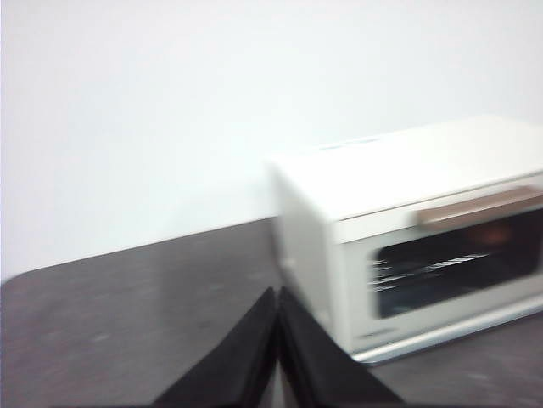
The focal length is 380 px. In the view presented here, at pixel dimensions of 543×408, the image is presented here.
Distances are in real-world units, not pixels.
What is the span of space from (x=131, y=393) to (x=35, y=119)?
45.3 centimetres

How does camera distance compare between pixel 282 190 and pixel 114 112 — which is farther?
pixel 114 112

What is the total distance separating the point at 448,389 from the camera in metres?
0.401

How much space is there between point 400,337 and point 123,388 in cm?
31.8

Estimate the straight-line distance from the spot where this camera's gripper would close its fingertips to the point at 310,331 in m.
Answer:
0.035

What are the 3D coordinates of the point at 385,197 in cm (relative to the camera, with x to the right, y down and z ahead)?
(10.0, -0.6, 35.9)

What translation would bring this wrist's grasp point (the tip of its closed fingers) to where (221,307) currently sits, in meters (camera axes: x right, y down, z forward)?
(-0.082, 0.119, 0.433)

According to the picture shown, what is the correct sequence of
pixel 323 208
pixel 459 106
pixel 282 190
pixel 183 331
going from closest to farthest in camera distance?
pixel 323 208 → pixel 282 190 → pixel 183 331 → pixel 459 106

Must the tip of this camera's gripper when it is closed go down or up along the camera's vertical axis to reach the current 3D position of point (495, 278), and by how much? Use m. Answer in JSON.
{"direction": "down", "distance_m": 0.053}

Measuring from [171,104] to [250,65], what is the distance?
0.153m

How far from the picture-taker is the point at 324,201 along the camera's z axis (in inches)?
14.38

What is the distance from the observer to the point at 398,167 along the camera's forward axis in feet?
1.408

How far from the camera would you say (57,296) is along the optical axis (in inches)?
24.58

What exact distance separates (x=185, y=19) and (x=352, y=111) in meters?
0.344

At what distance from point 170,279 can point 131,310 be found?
0.083m

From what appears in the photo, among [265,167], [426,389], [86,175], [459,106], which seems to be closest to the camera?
[426,389]

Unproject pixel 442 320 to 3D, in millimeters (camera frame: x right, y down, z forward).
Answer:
(183, 129, 430)

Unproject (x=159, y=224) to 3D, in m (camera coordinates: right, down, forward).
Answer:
(-0.228, 0.039, 0.742)

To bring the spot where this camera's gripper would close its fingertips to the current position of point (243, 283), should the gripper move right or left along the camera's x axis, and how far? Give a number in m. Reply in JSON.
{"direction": "left", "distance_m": 0.056}

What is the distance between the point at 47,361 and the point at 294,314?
524 mm

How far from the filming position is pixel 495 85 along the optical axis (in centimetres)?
82.8

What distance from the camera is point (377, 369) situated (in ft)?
1.420

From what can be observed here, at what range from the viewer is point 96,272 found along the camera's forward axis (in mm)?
679

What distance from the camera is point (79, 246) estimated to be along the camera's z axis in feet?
2.344

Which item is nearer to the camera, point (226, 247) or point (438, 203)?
point (438, 203)

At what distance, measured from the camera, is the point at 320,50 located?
2.280 ft

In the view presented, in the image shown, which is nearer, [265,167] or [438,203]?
[438,203]
